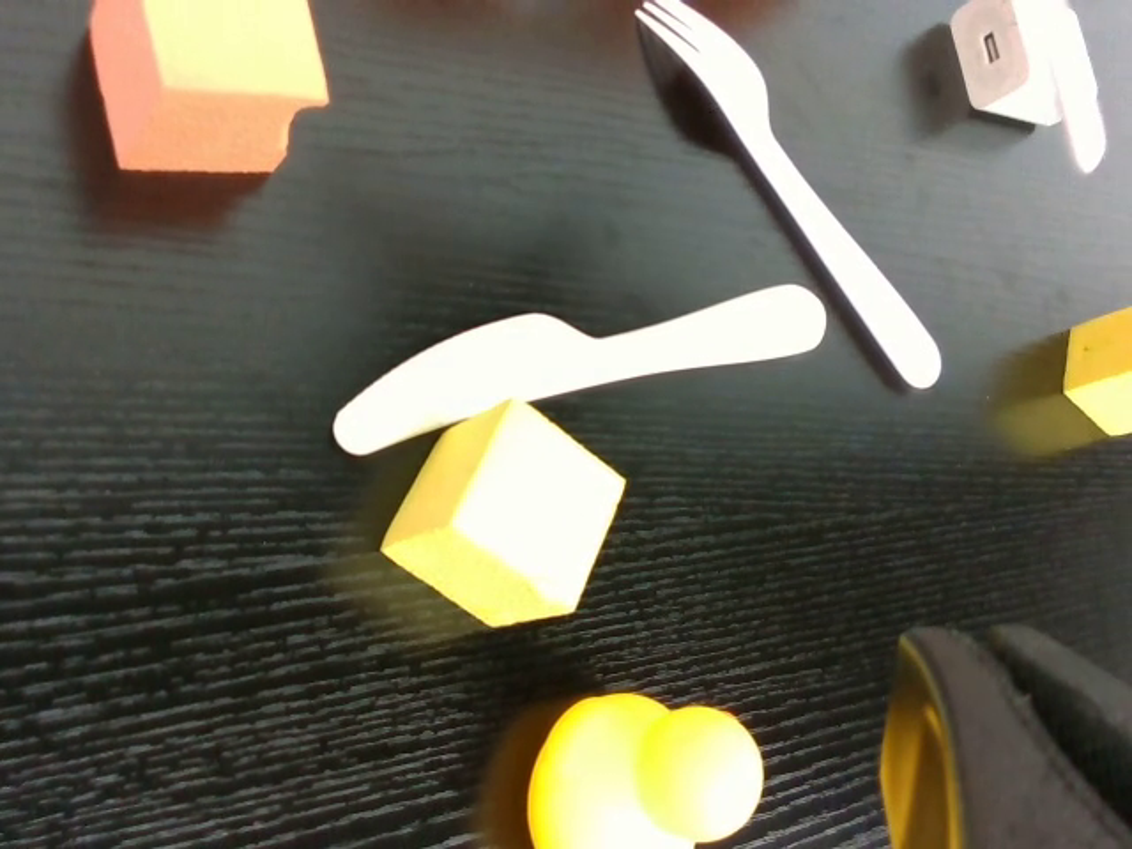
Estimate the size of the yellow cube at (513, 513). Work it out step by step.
Real span ≈ 4.8 cm
Edges: (455, 602), (567, 434)
Apparent span = √((567 - 455)² + (602 - 434)²) = 202 px
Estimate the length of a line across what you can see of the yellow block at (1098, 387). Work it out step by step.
Real span ≈ 4.4 cm
Edges: (1098, 319), (1098, 425)
Apparent span = 425 - 319 = 106 px
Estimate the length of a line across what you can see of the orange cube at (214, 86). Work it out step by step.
Real span ≈ 5.1 cm
Edges: (99, 86), (326, 86)
Apparent span = 326 - 99 = 227 px
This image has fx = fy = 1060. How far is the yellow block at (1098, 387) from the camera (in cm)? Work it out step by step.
Distance from the camera = focal length × real span / apparent span = 1060 × 4.4 / 106 = 44.0 cm
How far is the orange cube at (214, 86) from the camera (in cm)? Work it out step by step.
Distance from the camera = focal length × real span / apparent span = 1060 × 5.1 / 227 = 23.8 cm
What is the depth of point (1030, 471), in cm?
40.8
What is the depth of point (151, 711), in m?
0.211
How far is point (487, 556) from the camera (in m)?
0.222
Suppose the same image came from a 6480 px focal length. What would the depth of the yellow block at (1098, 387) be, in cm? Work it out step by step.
Distance from the camera = focal length × real span / apparent span = 6480 × 4.4 / 106 = 269.0 cm
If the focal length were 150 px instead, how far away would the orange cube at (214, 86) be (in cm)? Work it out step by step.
Distance from the camera = focal length × real span / apparent span = 150 × 5.1 / 227 = 3.4 cm
